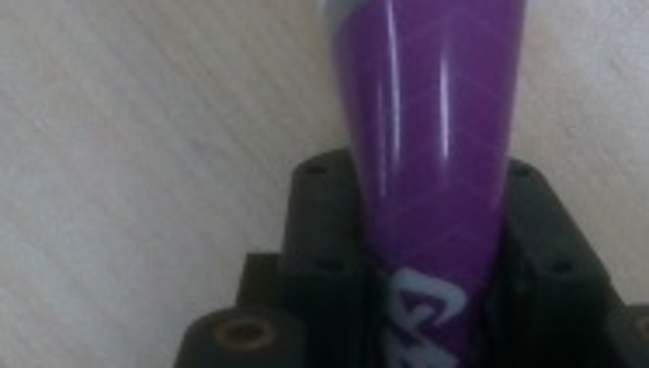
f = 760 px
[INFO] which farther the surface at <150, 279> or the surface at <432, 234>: surface at <150, 279>
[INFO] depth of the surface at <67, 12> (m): 0.11
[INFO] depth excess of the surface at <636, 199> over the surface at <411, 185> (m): 0.03
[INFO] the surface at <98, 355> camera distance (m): 0.12
